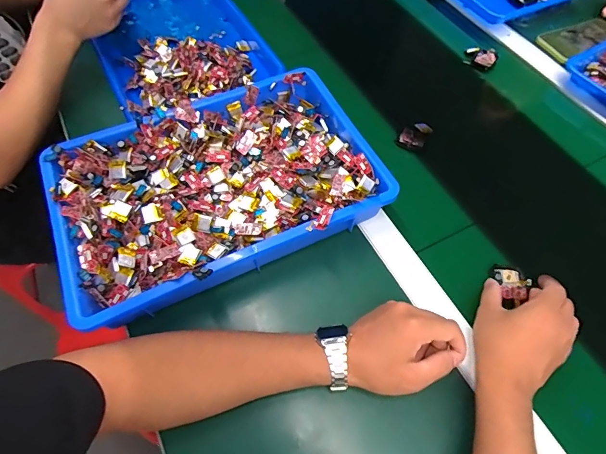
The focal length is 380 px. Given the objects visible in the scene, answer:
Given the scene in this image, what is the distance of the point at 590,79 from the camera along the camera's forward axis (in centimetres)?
60.6

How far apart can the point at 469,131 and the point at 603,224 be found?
1.626 feet

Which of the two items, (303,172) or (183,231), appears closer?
(183,231)

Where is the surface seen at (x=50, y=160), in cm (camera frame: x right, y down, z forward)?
(-30.2, -7.9, 45.0)

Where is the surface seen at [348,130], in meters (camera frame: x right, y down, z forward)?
(0.060, -0.128, 0.498)

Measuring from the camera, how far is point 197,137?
492 millimetres

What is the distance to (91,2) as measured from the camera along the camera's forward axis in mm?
522

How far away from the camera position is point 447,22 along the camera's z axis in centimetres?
70.4

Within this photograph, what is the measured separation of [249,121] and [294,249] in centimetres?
19.1

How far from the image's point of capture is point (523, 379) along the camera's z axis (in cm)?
34.2

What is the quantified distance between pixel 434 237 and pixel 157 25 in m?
0.603

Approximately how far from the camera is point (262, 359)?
0.357 meters

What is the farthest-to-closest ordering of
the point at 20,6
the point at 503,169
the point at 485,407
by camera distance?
the point at 503,169 > the point at 20,6 > the point at 485,407

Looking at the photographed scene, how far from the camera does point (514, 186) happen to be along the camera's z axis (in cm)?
119.4

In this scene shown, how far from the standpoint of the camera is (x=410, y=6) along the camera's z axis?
768mm

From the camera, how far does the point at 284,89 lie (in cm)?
53.1

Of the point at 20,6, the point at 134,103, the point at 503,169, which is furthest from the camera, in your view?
the point at 503,169

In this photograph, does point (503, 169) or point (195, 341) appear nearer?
point (195, 341)

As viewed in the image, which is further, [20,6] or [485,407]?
[20,6]

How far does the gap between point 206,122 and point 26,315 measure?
3.866 feet

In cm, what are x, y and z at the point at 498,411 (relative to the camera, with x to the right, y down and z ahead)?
(17.1, 16.2, 33.0)

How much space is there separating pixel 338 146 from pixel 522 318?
27.2 centimetres

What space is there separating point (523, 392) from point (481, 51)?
0.551 m
